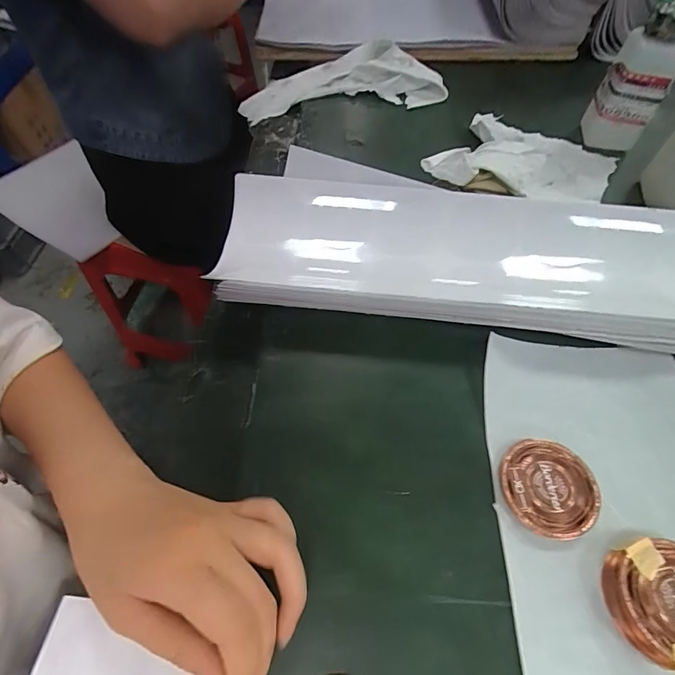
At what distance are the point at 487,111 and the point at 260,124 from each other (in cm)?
29.4

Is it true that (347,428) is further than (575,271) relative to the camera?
No

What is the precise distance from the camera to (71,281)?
1327 millimetres

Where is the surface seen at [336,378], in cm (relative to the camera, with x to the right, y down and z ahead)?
(-0.1, 3.1, 30.8)

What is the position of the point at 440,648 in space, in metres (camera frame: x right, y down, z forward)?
(0.057, 0.174, 0.223)

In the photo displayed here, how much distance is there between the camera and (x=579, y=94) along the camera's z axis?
52.2cm

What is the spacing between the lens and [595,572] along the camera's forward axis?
0.243m

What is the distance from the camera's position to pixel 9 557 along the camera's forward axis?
0.219m

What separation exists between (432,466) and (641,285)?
233mm

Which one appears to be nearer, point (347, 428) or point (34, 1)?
point (347, 428)

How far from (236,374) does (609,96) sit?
1.590 feet

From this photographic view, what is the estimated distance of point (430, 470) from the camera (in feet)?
0.892

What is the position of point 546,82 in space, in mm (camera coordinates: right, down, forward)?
(281, -343, 538)

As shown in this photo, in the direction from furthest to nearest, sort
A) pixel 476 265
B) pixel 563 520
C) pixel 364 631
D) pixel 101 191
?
pixel 101 191 > pixel 476 265 > pixel 563 520 > pixel 364 631

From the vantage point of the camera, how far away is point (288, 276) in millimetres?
307

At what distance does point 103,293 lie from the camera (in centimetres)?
93.5

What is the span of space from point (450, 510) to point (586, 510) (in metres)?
0.084

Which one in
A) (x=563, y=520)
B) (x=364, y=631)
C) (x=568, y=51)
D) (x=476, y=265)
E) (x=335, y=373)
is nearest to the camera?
(x=364, y=631)

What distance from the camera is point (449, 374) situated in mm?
305

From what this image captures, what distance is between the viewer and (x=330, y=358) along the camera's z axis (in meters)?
0.319

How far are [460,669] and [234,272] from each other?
0.961ft

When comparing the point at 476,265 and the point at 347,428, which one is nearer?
the point at 347,428

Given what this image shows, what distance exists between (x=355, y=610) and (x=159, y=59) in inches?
24.42
